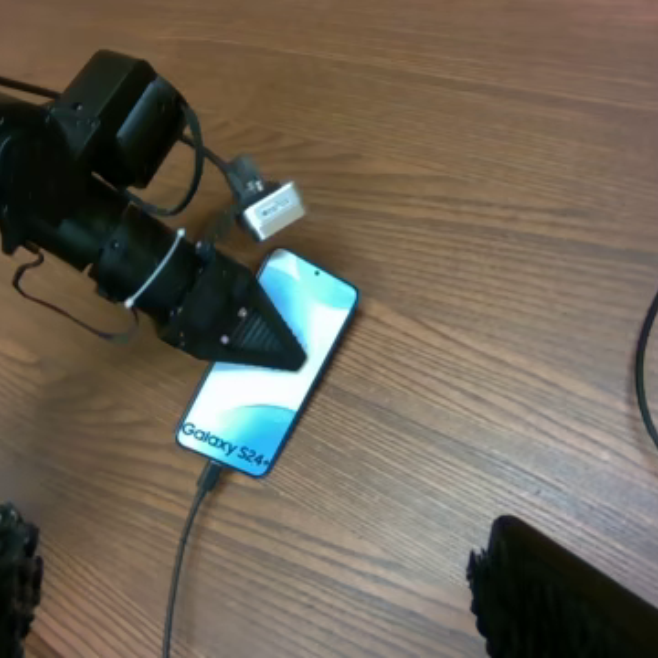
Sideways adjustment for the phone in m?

left 0.018m

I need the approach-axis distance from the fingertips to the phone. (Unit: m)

0.306m

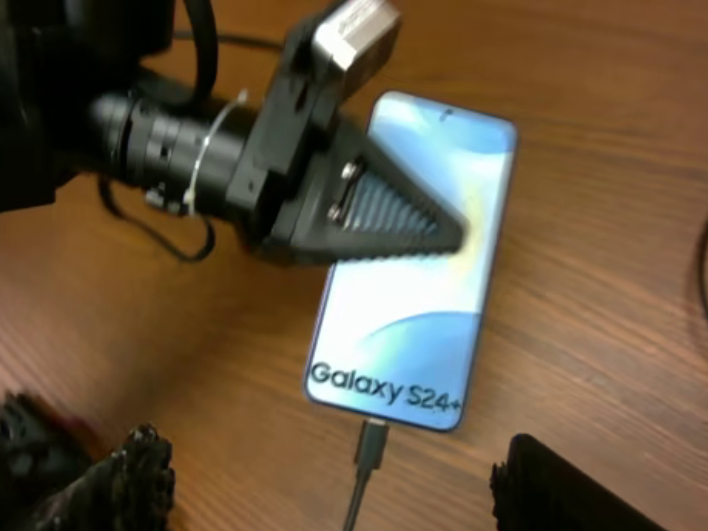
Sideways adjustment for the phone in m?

right 0.020m

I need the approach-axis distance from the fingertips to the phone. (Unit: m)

0.115m

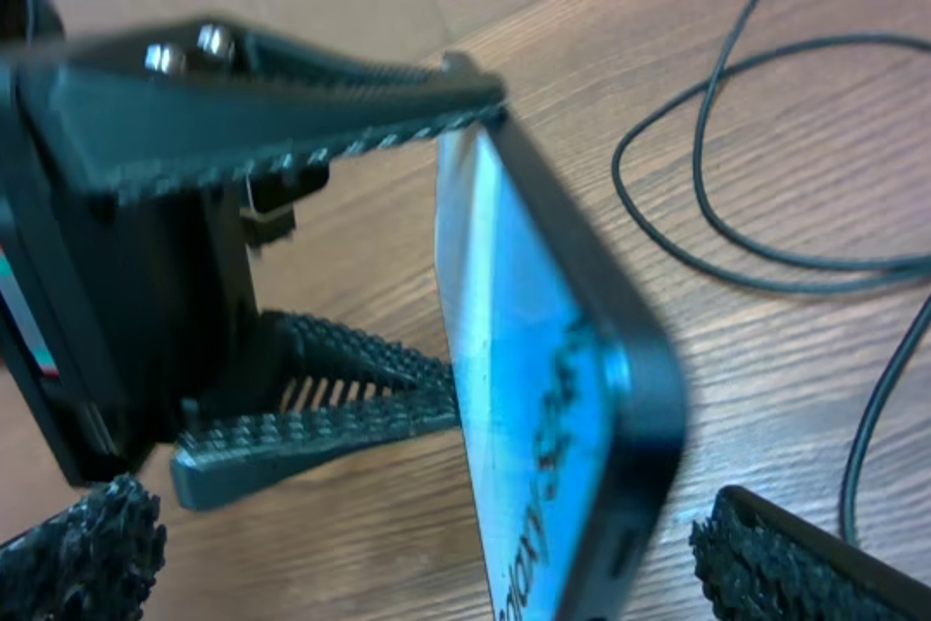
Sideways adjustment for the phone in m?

right 0.014m

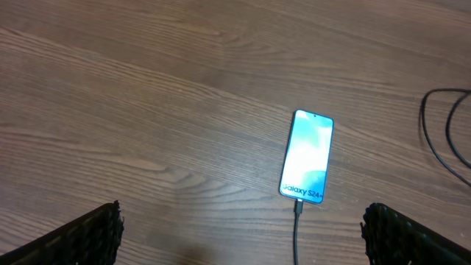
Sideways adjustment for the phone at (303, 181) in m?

right 0.114m

